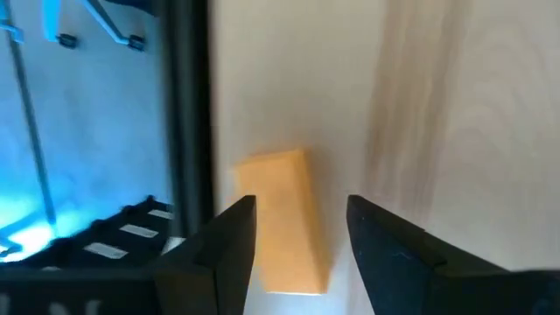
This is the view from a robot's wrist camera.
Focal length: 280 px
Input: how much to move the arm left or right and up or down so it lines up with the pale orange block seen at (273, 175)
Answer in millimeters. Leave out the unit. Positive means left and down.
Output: 13, -9
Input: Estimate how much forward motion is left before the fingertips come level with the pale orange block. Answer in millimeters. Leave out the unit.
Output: 8
